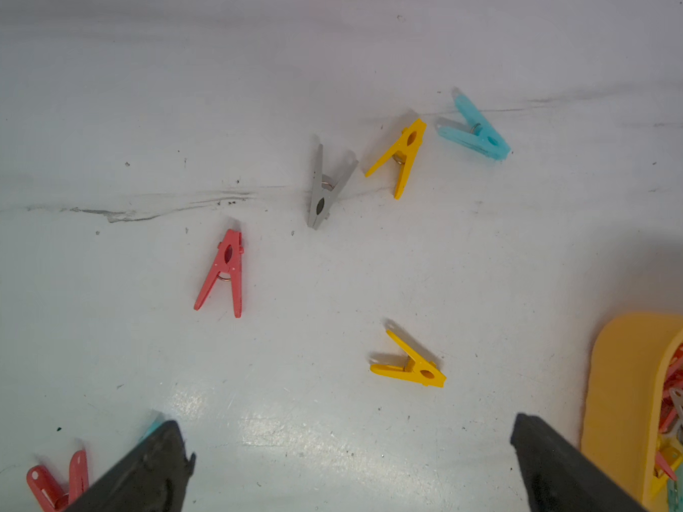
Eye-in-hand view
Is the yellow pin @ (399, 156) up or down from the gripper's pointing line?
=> up
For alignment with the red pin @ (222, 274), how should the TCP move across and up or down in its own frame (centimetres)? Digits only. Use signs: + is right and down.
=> [-8.0, 4.1]
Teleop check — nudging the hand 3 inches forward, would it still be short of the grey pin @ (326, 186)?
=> yes
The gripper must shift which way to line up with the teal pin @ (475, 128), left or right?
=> right
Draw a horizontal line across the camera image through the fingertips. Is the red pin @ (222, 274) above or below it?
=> above
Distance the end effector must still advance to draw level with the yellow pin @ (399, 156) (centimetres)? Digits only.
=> 18.7
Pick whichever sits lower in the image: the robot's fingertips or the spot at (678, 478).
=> the spot at (678, 478)
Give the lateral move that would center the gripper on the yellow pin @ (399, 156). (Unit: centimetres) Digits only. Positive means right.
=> 4.6
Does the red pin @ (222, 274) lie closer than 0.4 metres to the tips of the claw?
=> yes
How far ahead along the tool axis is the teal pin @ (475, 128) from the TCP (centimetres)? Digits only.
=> 20.5
